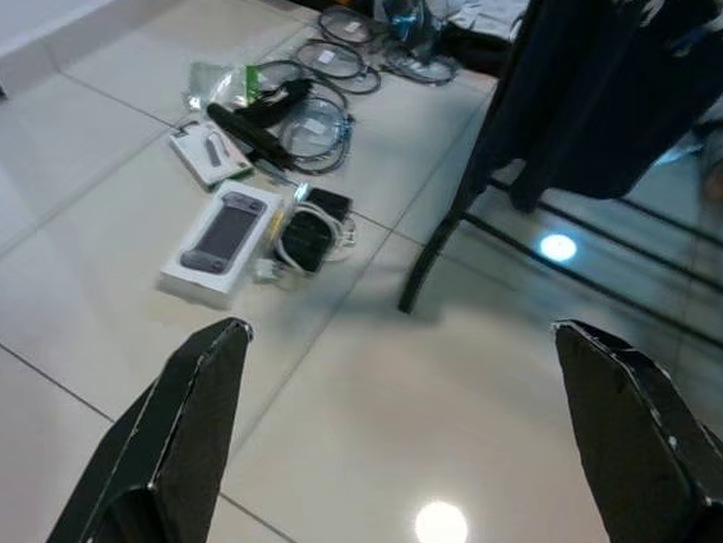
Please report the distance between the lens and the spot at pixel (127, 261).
94 centimeters

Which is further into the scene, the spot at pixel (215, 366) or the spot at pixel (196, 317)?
the spot at pixel (196, 317)

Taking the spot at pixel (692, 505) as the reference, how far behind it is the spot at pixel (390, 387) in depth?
80 centimeters

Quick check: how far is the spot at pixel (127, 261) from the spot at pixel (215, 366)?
94 centimeters

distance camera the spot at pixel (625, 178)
78 centimeters

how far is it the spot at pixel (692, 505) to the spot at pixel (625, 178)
82 centimeters

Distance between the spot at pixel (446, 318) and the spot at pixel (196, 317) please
44 centimeters

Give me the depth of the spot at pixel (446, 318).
94 centimeters

